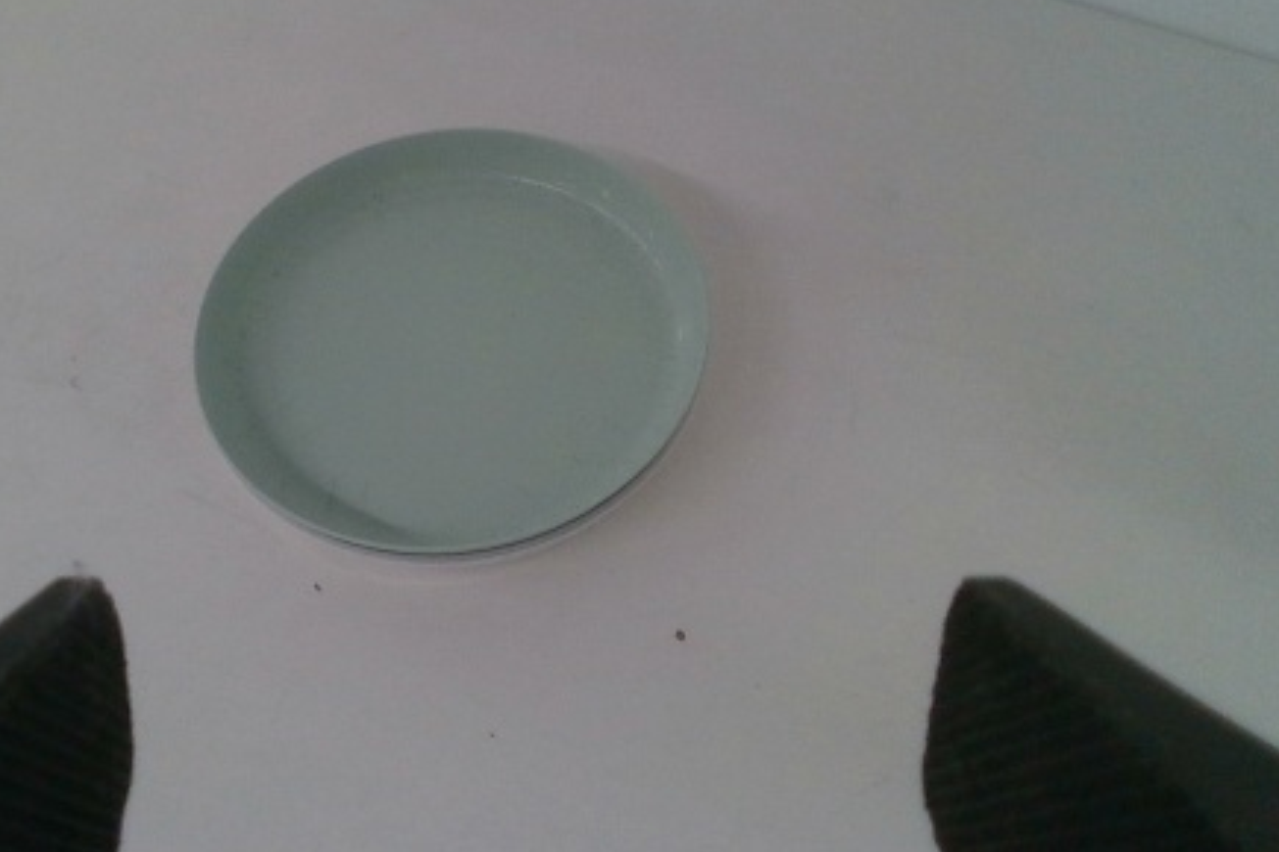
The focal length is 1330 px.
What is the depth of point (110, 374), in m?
0.508
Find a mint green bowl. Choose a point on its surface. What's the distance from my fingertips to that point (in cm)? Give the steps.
Where the fingertips would meet: pixel (533, 680), depth: about 11.9 cm
Mint green bowl: pixel (454, 315), depth: about 50.3 cm
Forward = object depth - fingertip depth = 50.3 - 11.9 = 38.4 cm
Right of the fingertips: about -0.9 cm
Down from the fingertips: about -3.6 cm
Straight-line distance = sqrt(forward^2 + right^2 + down^2) = sqrt(38.4^2 + (-0.9)^2 + (-3.6)^2) = 38.6 cm
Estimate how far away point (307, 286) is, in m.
0.520
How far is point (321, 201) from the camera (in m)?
0.531
